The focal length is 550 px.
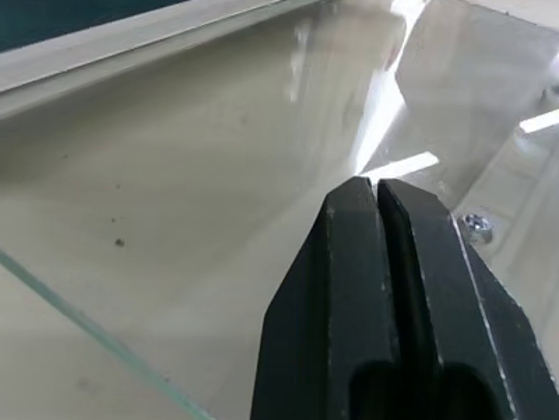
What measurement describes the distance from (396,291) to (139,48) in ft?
0.497

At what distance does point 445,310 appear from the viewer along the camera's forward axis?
62 mm

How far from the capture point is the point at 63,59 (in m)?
0.165

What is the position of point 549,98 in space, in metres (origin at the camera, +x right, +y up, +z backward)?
(0.132, 0.054, -0.254)

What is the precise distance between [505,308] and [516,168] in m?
0.154

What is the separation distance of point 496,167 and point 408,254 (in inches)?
5.90

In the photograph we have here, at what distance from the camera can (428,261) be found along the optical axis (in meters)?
0.068

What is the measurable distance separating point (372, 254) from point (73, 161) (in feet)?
0.459

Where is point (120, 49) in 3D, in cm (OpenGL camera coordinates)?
(-5.1, 5.2, -18.1)

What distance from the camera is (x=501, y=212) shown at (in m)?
0.181

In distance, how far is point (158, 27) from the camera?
0.713ft

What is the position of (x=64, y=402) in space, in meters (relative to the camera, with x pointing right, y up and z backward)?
(-0.044, -0.040, -0.123)

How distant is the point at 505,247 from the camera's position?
0.554 feet

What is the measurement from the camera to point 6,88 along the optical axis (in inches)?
5.84

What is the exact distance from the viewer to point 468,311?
0.063 meters

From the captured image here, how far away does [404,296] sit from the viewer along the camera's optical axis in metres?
0.066
